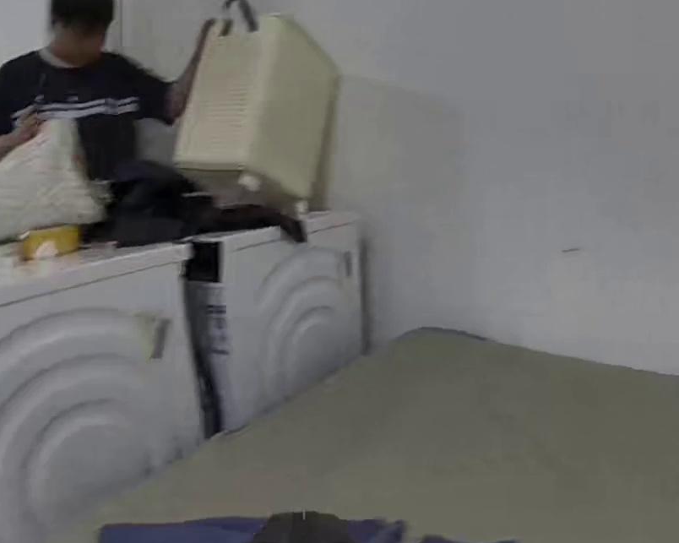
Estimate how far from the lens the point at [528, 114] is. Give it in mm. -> 1180 mm
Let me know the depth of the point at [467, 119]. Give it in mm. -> 1276 mm
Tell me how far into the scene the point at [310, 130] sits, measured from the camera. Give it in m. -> 1.395 m
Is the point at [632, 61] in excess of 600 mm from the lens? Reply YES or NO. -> YES
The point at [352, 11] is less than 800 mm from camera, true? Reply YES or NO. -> NO
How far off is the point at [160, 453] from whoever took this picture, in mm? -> 803 mm
